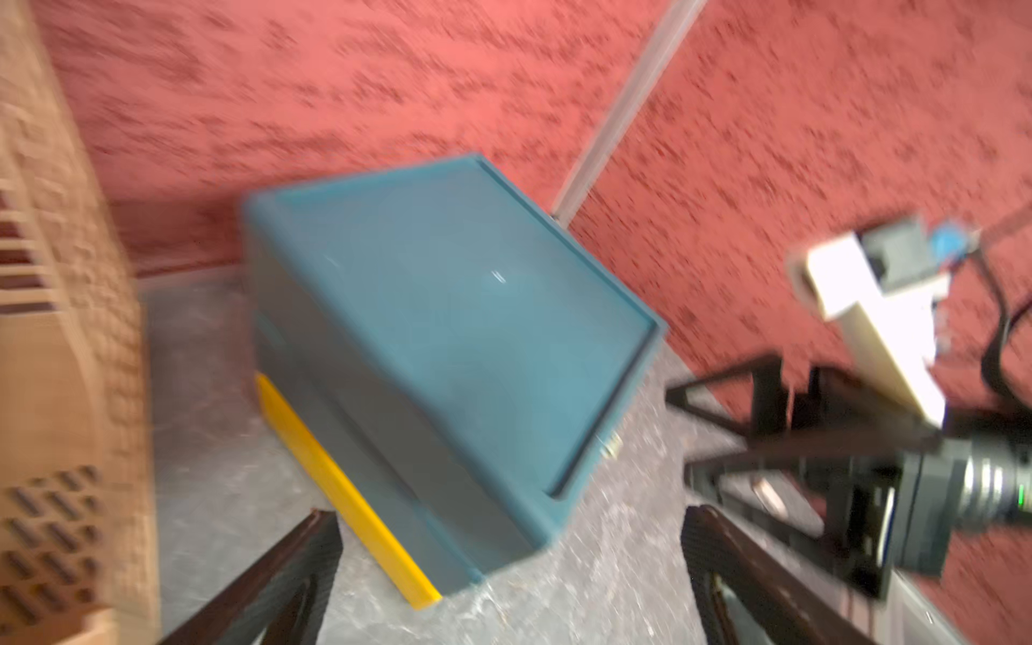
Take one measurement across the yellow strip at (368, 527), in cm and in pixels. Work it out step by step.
Actual size: about 20.3 cm
Edge pixels: (257, 386), (429, 604)
Apparent size = sqrt((429 - 257)^2 + (604 - 386)^2) = 278 px
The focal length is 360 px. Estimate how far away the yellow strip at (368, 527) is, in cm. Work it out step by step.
Distance from the camera = focal length * actual size / apparent size = 360 * 20.3 / 278 = 26.3 cm
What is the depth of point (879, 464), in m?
0.143
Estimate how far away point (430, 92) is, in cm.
42.3
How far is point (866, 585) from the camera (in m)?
0.148
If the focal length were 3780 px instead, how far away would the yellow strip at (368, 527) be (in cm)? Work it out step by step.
Distance from the camera = focal length * actual size / apparent size = 3780 * 20.3 / 278 = 276.0 cm
